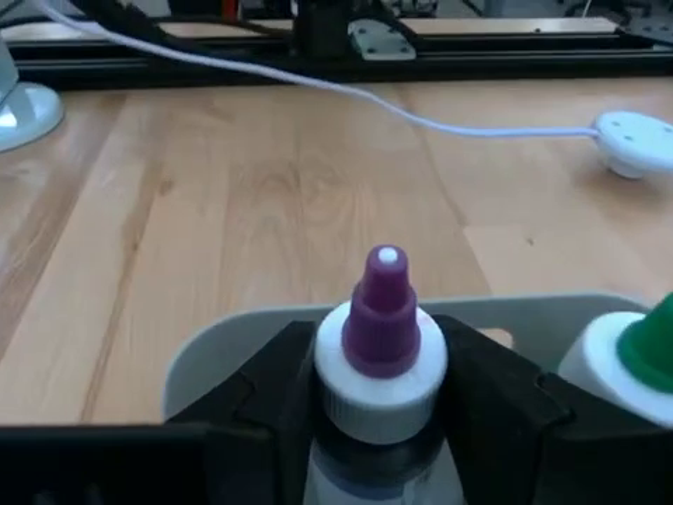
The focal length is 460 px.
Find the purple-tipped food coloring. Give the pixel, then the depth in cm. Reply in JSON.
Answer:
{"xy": [380, 341], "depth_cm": 7.8}

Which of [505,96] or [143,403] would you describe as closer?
[143,403]

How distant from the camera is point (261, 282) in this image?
23.9cm

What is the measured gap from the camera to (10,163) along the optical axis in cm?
31.0

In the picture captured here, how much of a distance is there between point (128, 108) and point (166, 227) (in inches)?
6.41

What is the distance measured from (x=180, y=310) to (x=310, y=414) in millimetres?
151

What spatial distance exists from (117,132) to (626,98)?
0.431 metres

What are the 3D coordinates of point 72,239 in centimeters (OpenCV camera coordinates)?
(-15.1, -0.8, 25.8)

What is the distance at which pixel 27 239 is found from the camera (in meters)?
0.257

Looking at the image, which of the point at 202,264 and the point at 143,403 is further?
the point at 202,264

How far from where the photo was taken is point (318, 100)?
0.390 m

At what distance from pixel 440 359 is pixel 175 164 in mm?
276

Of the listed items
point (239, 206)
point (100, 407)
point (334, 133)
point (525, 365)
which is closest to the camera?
point (525, 365)

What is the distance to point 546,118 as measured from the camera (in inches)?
14.82

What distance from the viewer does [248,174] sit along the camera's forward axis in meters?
0.309

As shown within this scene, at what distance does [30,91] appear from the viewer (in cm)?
36.4

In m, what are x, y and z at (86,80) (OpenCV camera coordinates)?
(-0.215, -0.148, 0.387)

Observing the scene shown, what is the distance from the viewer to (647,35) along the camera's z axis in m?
0.467
